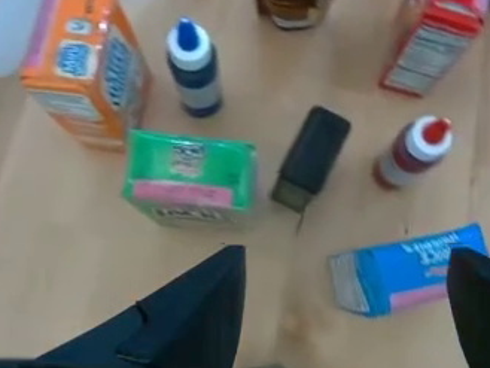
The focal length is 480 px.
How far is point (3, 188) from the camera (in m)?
0.372
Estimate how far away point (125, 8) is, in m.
0.418
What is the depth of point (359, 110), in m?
0.420
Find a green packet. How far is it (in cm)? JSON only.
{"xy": [192, 173], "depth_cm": 26.4}
